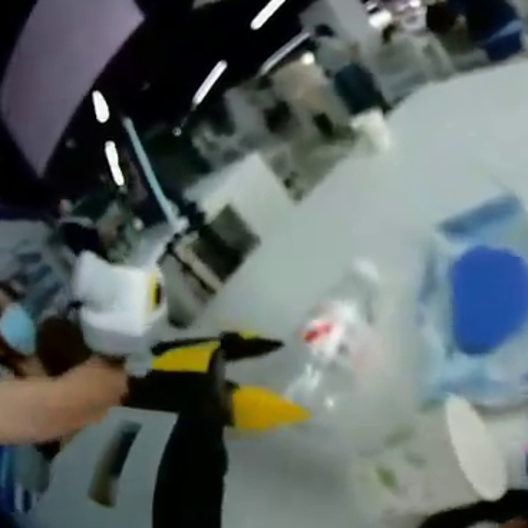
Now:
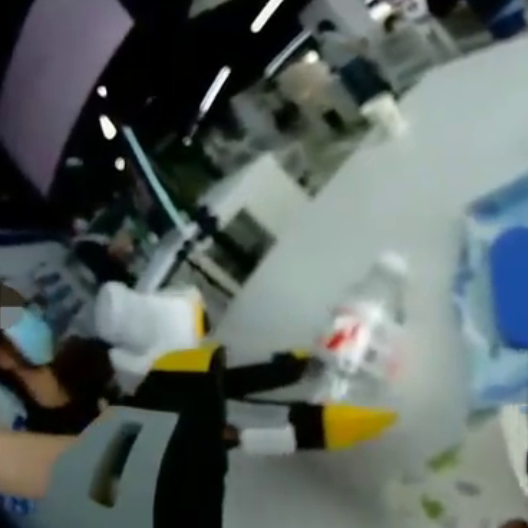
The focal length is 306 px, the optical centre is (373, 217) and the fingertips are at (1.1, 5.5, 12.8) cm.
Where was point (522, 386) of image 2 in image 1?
[472, 384]
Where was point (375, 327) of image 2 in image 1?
[347, 326]
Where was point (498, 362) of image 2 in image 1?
[452, 363]
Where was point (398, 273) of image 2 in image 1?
[371, 280]
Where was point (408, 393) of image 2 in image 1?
[372, 383]
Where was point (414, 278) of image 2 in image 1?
[385, 285]
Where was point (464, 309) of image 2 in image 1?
[427, 315]
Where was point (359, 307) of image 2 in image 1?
[334, 308]
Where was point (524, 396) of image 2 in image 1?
[474, 392]
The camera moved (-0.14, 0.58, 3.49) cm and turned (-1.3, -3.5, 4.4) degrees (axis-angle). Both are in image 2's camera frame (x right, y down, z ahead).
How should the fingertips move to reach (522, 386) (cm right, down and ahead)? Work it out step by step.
In image 1: (472, 384)
Lens distortion: too large to triangulate
Estimated depth ~ 15.0 cm
Right of the camera ~ 9.2 cm
Down from the camera ~ 10.4 cm
From the fingertips = (right, down, depth) - fingertips = (9.2, 10.4, 15.0) - (1.1, 5.5, 12.8) = (8.1, 4.9, 2.2) cm
Would closing now pinch that exact spot? no
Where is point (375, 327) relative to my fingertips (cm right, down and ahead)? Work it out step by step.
In image 1: (347, 326)
Lens distortion: small
Corrected for the turn = (347, 326) rotated by (1.3, 3.5, -4.4) degrees = (374, 319)
Parallax in y = 319 - 327 = -8 px, too small to triangulate
Estimated depth ~ 22.5 cm
Right of the camera ~ 0.1 cm
Down from the camera ~ 8.6 cm
From the fingertips = (right, down, depth) - fingertips = (0.1, 8.6, 22.5) - (1.1, 5.5, 12.8) = (-1.0, 3.1, 9.7) cm
Would closing now pinch that exact spot? no
